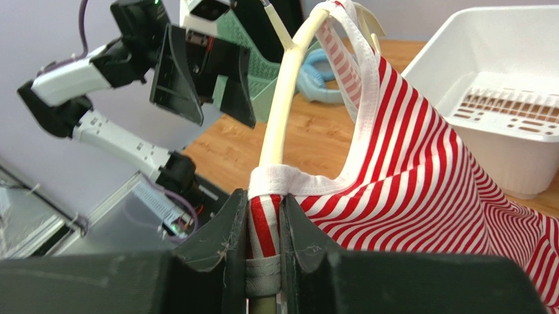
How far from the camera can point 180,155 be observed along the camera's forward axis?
71.6 centimetres

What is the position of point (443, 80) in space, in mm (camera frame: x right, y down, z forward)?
(359, -168, 716)

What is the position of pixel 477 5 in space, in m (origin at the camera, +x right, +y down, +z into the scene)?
(0.496, -0.379, 0.816)

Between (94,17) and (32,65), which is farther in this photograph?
(94,17)

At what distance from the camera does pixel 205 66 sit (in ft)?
1.434

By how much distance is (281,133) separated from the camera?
141 millimetres

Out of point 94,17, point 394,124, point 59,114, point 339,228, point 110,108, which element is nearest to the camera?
point 339,228

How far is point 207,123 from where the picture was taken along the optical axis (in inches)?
42.90

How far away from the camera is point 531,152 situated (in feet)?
1.490

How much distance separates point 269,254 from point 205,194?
2.338 feet

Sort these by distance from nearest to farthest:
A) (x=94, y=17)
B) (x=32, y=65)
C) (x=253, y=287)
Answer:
(x=253, y=287), (x=32, y=65), (x=94, y=17)

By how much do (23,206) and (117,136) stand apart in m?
0.743

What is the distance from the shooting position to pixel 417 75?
63.8cm

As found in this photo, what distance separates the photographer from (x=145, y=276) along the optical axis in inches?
1.31

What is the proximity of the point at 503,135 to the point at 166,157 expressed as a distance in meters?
0.611

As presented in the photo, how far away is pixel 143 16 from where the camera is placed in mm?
418

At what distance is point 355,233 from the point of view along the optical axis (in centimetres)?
17.7

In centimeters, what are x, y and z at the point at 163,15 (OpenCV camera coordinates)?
(-16.1, -19.6, 43.4)

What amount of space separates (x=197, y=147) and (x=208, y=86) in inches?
22.14

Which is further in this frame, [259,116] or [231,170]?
[259,116]

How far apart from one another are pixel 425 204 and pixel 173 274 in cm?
19.3

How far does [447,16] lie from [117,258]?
3.424 ft

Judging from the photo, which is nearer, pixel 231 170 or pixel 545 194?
pixel 545 194
